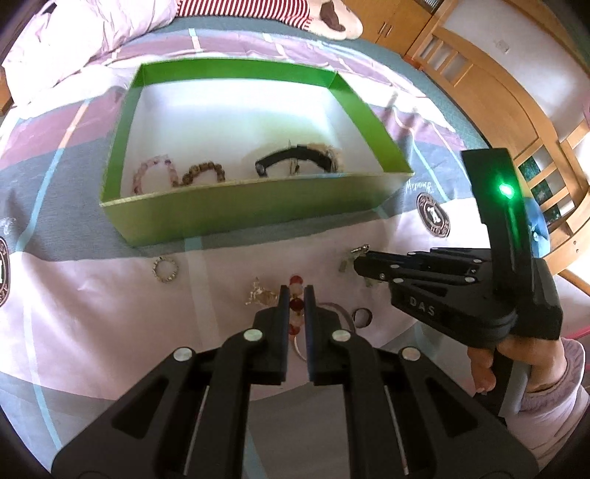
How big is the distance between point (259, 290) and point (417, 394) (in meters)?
0.15

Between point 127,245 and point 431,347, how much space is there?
339 millimetres

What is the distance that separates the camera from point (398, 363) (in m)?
0.06

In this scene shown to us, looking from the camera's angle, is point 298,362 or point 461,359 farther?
point 461,359

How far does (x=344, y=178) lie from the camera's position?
0.571 ft

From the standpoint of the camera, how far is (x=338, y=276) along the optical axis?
214mm

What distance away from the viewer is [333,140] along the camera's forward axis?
304mm

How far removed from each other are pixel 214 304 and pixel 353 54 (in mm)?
804

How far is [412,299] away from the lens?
11.7 cm

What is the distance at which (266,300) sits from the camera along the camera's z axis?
0.597 ft

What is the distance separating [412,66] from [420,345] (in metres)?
1.61

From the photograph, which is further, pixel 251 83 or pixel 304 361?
pixel 251 83

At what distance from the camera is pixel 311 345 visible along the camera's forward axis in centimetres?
7.6

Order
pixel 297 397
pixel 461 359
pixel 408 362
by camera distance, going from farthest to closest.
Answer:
pixel 461 359 → pixel 297 397 → pixel 408 362

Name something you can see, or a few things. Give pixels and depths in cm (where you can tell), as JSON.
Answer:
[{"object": "brown bead bracelet", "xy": [204, 172]}, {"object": "green box", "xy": [235, 209], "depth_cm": 16.5}, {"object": "small dark ring", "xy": [362, 317]}, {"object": "small silver bead ring", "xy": [165, 270]}, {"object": "black band", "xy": [291, 156]}, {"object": "patchwork bedspread", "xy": [92, 313]}]

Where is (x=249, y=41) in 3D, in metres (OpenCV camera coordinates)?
(-0.113, -0.484, 0.408)

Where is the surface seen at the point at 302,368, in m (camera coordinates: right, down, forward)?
(0.007, 0.112, 0.166)

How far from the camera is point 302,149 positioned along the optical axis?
8.28 inches
